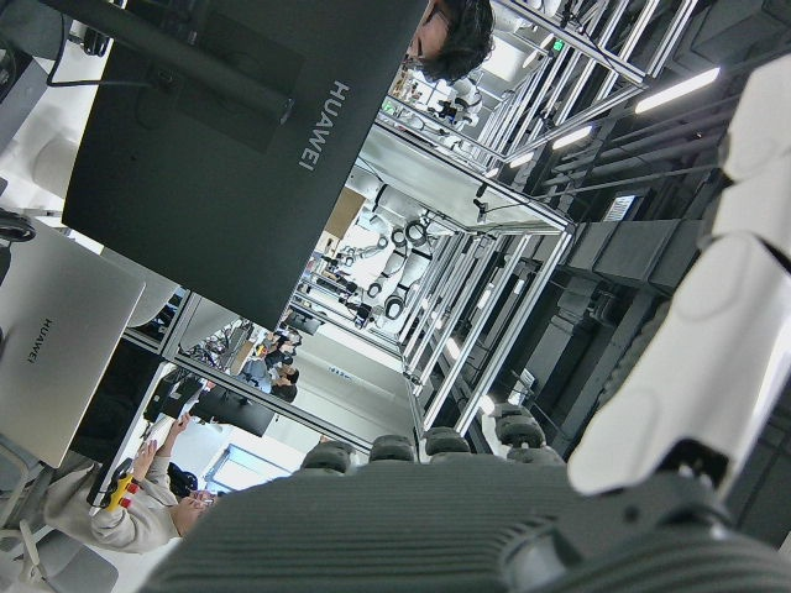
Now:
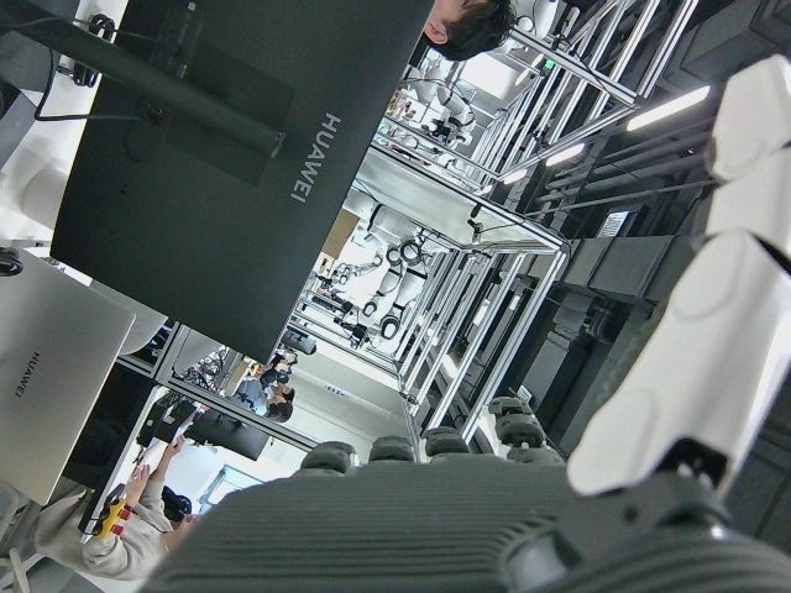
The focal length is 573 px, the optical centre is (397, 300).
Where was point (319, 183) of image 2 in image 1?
[327, 152]
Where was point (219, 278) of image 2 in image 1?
[228, 246]
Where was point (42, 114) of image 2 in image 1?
[54, 80]
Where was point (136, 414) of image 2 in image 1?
[143, 389]
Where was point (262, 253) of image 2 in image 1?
[270, 221]
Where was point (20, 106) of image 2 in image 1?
[32, 74]
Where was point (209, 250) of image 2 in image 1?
[218, 217]
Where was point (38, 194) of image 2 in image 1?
[49, 163]
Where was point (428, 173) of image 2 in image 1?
[434, 152]
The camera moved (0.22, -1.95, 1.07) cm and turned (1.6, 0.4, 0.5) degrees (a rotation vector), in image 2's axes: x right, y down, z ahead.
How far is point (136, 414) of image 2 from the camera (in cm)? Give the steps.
In image 1: (143, 389)
Lens distortion: small
With the camera's turn undone = (143, 389) rotated by (-1.6, -0.4, -0.5) degrees = (138, 408)
Disparity in y = 408 - 414 = -6 px, too small to triangulate
Depth ≈ 214.7 cm
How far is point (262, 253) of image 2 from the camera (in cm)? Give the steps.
In image 1: (270, 221)
Lens distortion: small
With the camera's turn undone = (270, 221) rotated by (-1.6, -0.4, -0.5) degrees = (266, 238)
Disparity in y = 238 - 253 = -15 px
Pixels from centre = 238 - 300 = -62 px
Depth = (focal length · move down - pixels from centre · move ahead) / disparity = (573 · (-1.95) - (-62) · 1.07) / (-15) = (-1117.35 - (-66.34)) / (-15) = -1051.01 / (-15) = 70.1 cm
